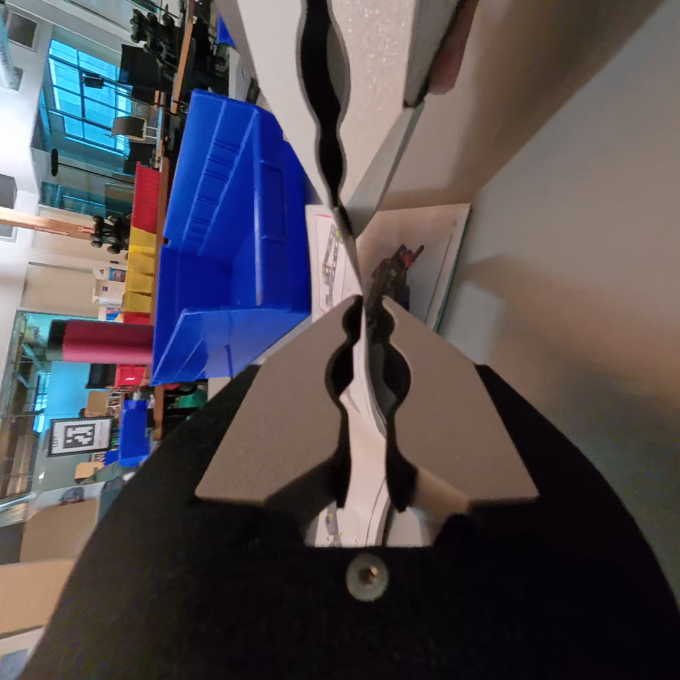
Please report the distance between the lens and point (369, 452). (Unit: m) Its depth is about 0.225 m.
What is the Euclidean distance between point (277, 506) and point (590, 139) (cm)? That's roughly 15.7 cm.
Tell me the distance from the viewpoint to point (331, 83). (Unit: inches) Maybe 5.0 in.
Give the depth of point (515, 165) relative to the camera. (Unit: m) 0.148 m, roughly.
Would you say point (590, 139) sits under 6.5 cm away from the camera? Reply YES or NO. NO
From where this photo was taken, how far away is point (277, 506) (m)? That's 0.065 m.
